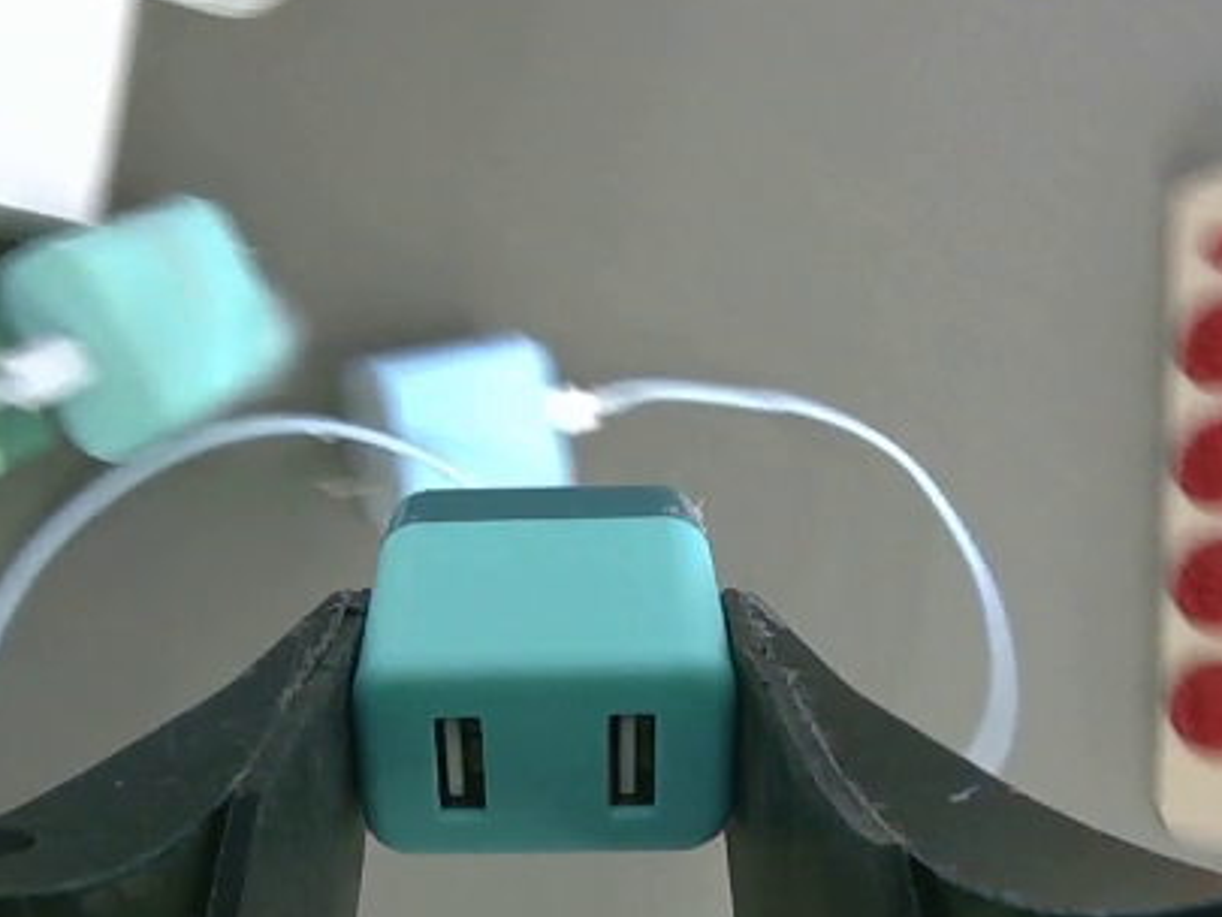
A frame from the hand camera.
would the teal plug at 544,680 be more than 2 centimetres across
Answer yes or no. yes
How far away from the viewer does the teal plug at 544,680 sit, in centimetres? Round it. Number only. 12
